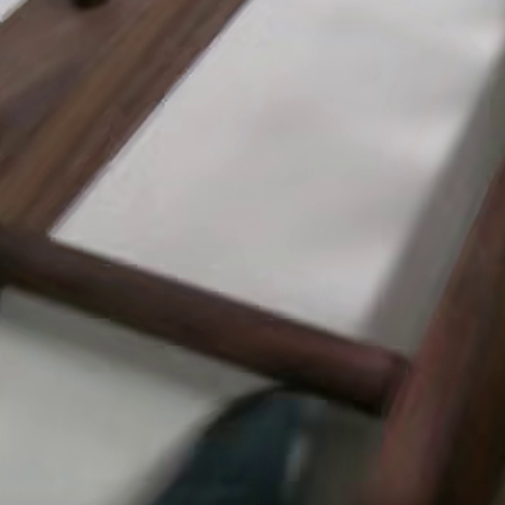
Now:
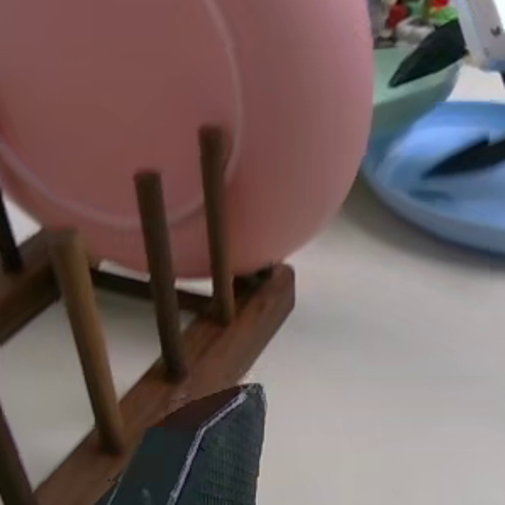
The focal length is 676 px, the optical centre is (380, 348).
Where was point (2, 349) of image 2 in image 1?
out of view
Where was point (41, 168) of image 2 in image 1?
out of view
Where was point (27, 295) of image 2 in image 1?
out of view
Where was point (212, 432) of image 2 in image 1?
on the gripper
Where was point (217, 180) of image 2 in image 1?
out of view
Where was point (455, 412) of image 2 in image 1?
out of view
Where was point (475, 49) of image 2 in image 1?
out of view
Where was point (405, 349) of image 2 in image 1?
out of view
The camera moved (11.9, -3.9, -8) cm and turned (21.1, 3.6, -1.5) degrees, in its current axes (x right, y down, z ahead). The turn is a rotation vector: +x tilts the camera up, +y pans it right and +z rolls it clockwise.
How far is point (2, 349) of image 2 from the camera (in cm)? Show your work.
In image 1: out of view, so can't triangulate
Depth: about 27.2 cm
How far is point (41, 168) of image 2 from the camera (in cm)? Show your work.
In image 1: out of view, so can't triangulate
Depth: about 26.0 cm
